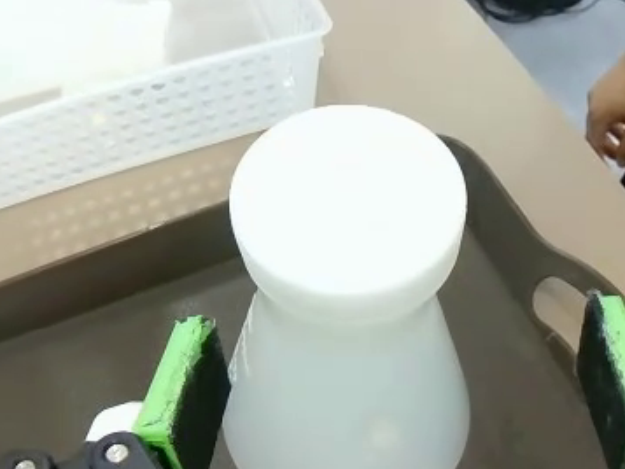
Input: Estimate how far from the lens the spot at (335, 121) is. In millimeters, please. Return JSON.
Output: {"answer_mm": 133}
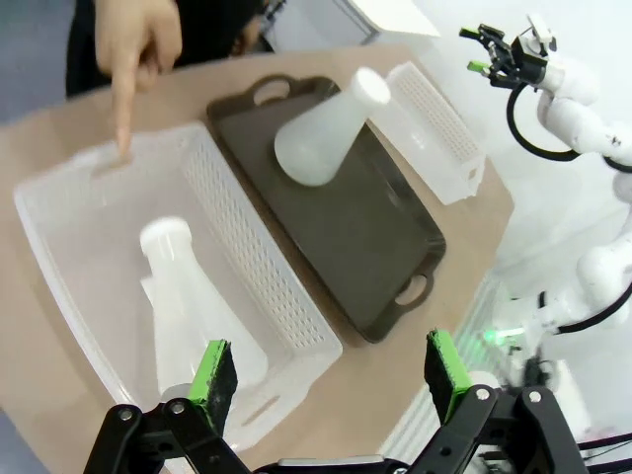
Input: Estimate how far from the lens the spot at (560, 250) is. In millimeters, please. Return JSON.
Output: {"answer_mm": 1412}
